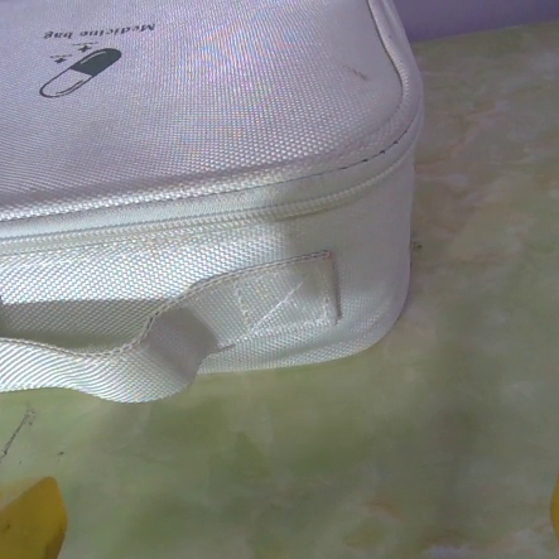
Operator: If the woven strap handle at (130,360) were pushed a little toward the left edge of the frame, would it get farther from the centre?
Robot: yes
Operator: Which side edge of the image is the bag at (144,189) not close to, right or left?
Robot: right
